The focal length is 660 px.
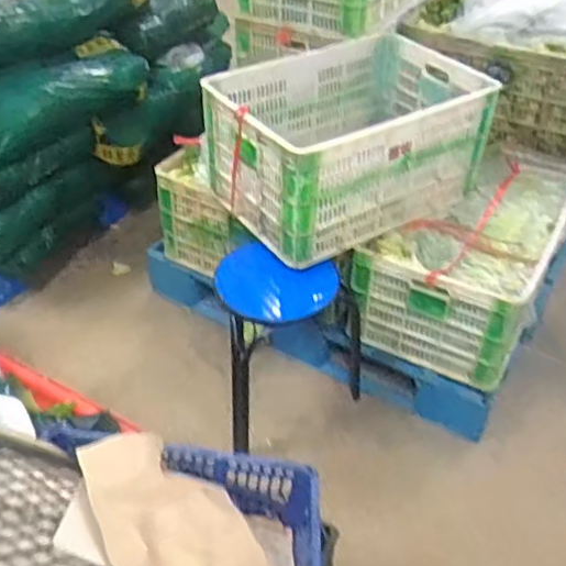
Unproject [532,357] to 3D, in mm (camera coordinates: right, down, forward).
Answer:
(706, 212, 1868)

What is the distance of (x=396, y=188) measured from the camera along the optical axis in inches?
62.15

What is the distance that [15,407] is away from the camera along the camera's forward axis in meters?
1.20

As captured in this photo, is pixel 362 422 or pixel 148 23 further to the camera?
pixel 148 23

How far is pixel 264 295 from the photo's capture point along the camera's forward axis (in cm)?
163.5

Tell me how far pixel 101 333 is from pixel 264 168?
852mm

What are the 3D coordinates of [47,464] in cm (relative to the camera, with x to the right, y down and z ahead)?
(-36.5, 28.2, 100.3)

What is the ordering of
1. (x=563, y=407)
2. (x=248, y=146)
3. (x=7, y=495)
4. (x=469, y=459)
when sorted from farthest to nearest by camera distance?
(x=563, y=407) > (x=469, y=459) > (x=248, y=146) > (x=7, y=495)

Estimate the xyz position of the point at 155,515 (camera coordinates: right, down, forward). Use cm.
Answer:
(-18.8, 34.3, 95.1)

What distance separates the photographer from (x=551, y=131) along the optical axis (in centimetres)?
189.7

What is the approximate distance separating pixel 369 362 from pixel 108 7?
1267 mm

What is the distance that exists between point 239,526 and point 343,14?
134.8 cm

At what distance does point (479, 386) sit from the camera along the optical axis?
164.2 centimetres

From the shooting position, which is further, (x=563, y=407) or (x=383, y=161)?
(x=563, y=407)

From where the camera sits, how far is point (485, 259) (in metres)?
1.54

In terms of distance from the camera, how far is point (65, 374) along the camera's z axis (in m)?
1.82

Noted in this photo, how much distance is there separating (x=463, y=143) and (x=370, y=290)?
0.42 m

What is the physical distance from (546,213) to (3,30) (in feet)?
4.83

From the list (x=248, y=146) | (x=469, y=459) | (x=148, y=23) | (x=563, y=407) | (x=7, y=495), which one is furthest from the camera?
(x=148, y=23)

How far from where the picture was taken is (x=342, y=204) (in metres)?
1.50

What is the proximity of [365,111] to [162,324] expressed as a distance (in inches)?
35.03

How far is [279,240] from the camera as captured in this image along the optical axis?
1.52m

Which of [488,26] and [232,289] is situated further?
[488,26]
